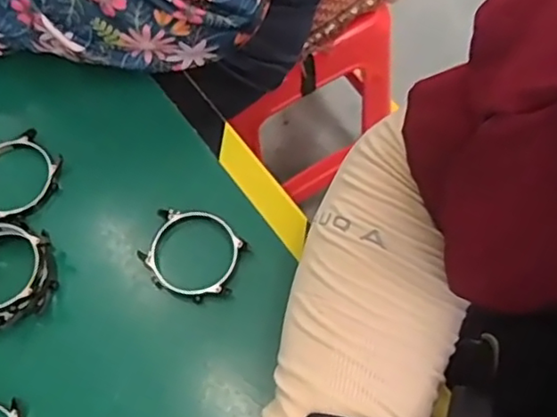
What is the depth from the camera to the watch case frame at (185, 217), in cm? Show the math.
Opposite edges: (137, 251), (228, 290)
True size parallel to the image plane ≈ 5.1 cm
Apparent size = √((228 - 137)² + (290 - 251)²) = 99 px
Focal length ≈ 620 px
Distance from the camera = focal length · true size / apparent size = 620 · 5.1 / 99 = 31.9 cm
